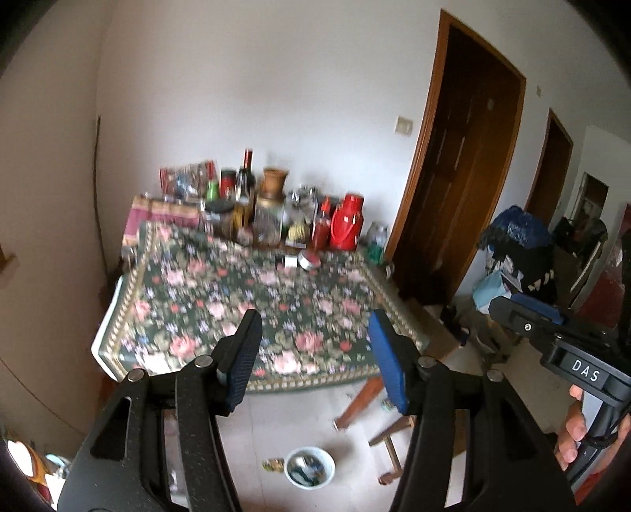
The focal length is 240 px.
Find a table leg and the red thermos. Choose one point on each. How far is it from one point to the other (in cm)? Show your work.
Table leg: at (359, 398), depth: about 73.5 cm
Red thermos: at (347, 227), depth: about 78.3 cm
Difference in the image plane: about 60.0 cm
Depth difference = 78.3 - 73.5 = 4.8 cm
Straight-line distance = sqrt(difference in the image plane^2 + depth difference^2) = sqrt(60.0^2 + 4.8^2) = 60.2 cm
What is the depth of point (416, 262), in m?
2.107
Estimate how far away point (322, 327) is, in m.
0.523
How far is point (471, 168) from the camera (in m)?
1.472
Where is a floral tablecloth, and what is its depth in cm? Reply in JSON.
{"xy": [221, 299], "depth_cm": 53.8}
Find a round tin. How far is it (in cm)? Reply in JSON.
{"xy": [308, 261], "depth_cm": 68.9}
